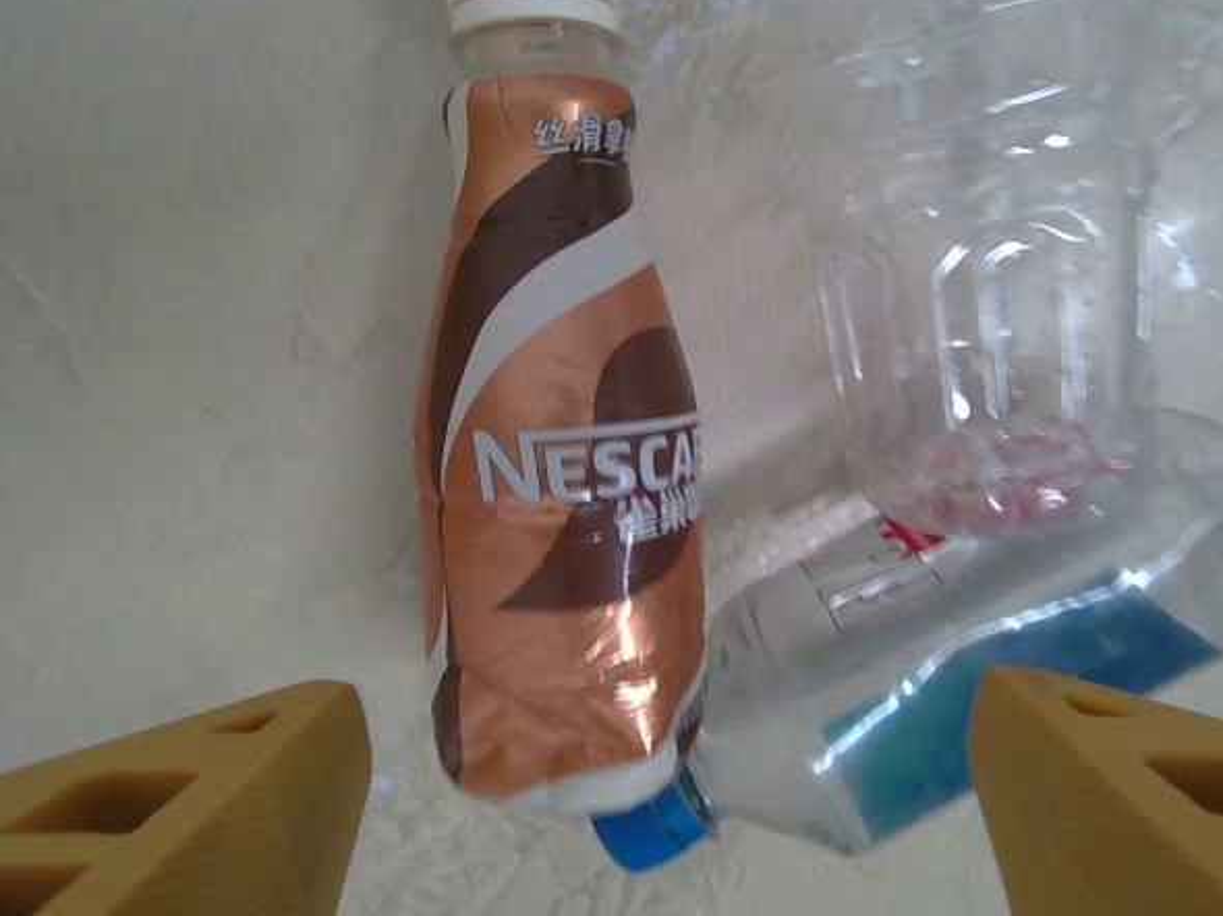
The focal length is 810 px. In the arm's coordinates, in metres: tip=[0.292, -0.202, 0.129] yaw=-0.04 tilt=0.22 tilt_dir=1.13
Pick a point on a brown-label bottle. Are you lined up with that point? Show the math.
Brown-label bottle: at (554, 427)
Where the gripper would land: (635, 532)
Gap right in the image ≈ -0.014 m
Gap up in the image ≈ 0.019 m
Image right, in the arm's axes = (cos(yaw), sin(yaw)) = (cos(-0.04), sin(-0.04)) = (0.999, -0.040)
Image up, in the arm's axes = (-sin(yaw), cos(yaw)) = (0.040, 0.999)
Move = gap right × image right + gap up × image up = -0.014 × (0.999, -0.040) + 0.019 × (0.040, 0.999) = (-0.013, 0.020) m
Target = tip + move = (0.292, -0.202) + (-0.013, 0.020) = (0.279, -0.182) m
Distance to move = √((-0.013)² + 0.020²) = 0.024 m
Lined up (within 0.02 m)? 0.024 ≥ 0.02, so no
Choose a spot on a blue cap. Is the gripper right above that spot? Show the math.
Blue cap: at (643, 838)
Where the gripper would land: (635, 532)
Gap right in the image ≈ 0.002 m
Gap up in the image ≈ -0.080 m
Image right, in the arm's axes = (cos(yaw), sin(yaw)) = (cos(-0.04), sin(-0.04)) = (0.999, -0.040)
Image up, in the arm's axes = (-sin(yaw), cos(yaw)) = (0.040, 0.999)
Move = gap right × image right + gap up × image up = 0.002 × (0.999, -0.040) + (-0.080) × (0.040, 0.999) = (-0.001, -0.080) m
Target = tip + move = (0.292, -0.202) + (-0.001, -0.080) = (0.291, -0.282) m
Distance to move = √((-0.001)² + (-0.080)²) = 0.080 m
Lined up (within 0.02 m)? 0.080 ≥ 0.02, so no
